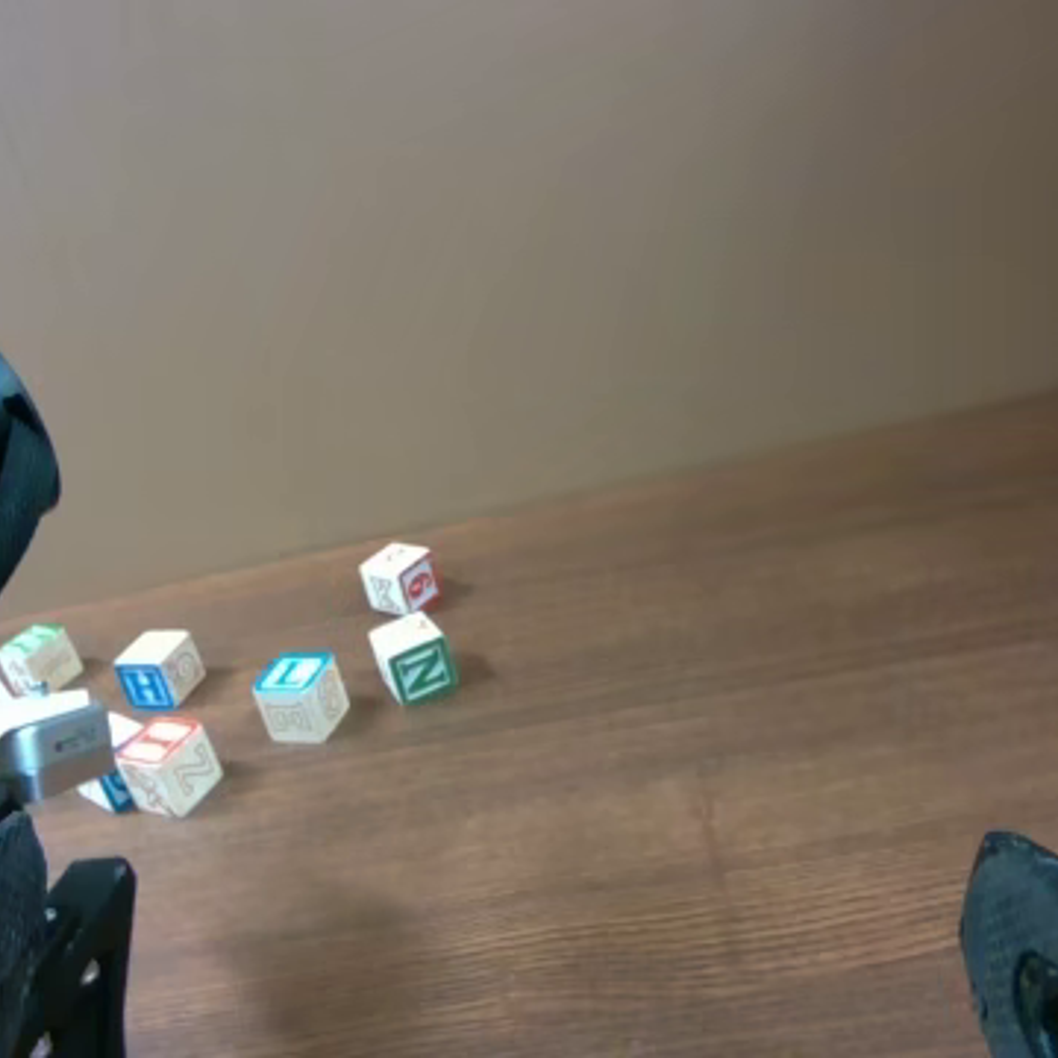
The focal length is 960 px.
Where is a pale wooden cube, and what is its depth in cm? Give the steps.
Location: (166, 759)
Opposite edges: (147, 723), (191, 810)
Apparent span = sqrt((191 - 147)**2 + (810 - 723)**2) = 97 px
Real span ~ 4.4 cm
Distance = focal length * real span / apparent span = 960 * 4.4 / 97 = 43.5 cm
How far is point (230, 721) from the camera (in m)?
0.476
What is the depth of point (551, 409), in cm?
62.2
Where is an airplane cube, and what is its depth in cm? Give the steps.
Location: (301, 700)
Opposite edges: (287, 657), (315, 741)
Apparent span = sqrt((315 - 287)**2 + (741 - 657)**2) = 89 px
Real span ~ 4.1 cm
Distance = focal length * real span / apparent span = 960 * 4.1 / 89 = 44.2 cm
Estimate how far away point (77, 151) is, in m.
0.546
